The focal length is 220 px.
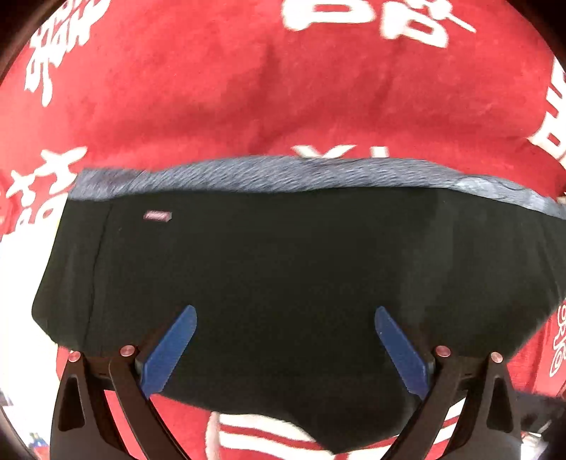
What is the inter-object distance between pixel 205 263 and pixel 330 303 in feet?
0.33

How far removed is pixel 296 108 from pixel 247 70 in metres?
0.05

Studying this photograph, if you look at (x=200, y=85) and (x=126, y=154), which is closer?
(x=200, y=85)

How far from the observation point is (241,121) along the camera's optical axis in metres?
0.16

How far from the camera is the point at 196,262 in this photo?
6.52 inches

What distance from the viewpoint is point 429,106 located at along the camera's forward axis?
0.13 m

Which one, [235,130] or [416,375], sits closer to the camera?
[416,375]

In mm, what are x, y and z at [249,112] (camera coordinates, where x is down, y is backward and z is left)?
(-104, -156, 28)

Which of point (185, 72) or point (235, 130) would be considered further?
point (235, 130)

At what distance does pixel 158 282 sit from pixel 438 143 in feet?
0.97

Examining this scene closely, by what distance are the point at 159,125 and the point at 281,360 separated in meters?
0.23

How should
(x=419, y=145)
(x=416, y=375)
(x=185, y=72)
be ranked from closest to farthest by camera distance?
(x=416, y=375) < (x=185, y=72) < (x=419, y=145)

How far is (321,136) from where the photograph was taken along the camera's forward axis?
0.18 meters

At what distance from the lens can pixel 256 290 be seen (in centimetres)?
15.3

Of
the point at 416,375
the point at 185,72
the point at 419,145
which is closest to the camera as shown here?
the point at 416,375

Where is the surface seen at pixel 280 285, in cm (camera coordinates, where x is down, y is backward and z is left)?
(3.3, -15.4, 0.2)

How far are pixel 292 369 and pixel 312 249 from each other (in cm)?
8.9

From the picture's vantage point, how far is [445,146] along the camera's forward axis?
0.540 ft

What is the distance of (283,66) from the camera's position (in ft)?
0.39

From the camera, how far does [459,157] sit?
0.17 m

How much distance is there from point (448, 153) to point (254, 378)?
280 mm

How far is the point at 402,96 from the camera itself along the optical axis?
126mm

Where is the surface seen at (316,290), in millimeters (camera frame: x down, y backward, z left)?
(36, -150, -23)
